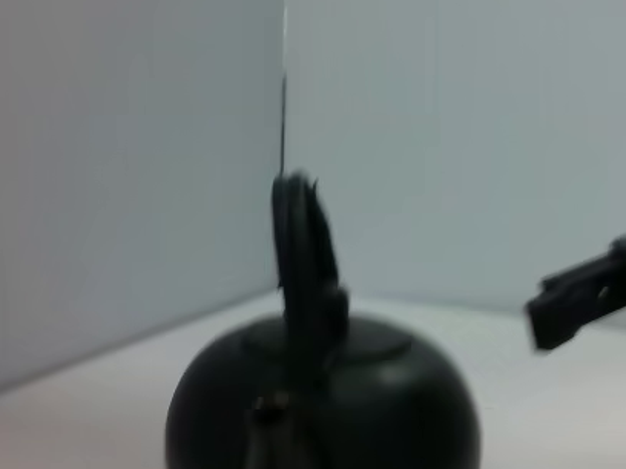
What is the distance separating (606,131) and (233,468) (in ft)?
1.714

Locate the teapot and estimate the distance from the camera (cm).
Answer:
(321, 442), 34.9 cm

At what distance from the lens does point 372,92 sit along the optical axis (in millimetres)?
847

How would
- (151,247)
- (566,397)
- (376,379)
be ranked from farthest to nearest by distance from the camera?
(151,247), (566,397), (376,379)

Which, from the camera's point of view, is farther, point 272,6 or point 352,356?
point 272,6

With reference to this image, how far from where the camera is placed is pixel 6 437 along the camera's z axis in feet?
1.715

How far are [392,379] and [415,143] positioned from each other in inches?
19.36

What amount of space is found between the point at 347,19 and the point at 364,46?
0.030m

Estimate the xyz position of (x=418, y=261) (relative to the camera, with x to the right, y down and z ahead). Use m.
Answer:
(0.096, 0.024, 0.857)

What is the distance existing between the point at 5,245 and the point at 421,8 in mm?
422

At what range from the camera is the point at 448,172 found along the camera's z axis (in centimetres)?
83.0

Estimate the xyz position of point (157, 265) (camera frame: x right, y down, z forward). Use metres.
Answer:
(-0.121, 0.024, 0.728)

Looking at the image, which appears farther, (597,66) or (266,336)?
(597,66)

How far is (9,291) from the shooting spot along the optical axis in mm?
595

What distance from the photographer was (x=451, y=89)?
0.817 meters

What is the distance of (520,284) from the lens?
820mm

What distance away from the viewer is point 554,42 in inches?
30.49

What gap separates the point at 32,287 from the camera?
0.613 meters
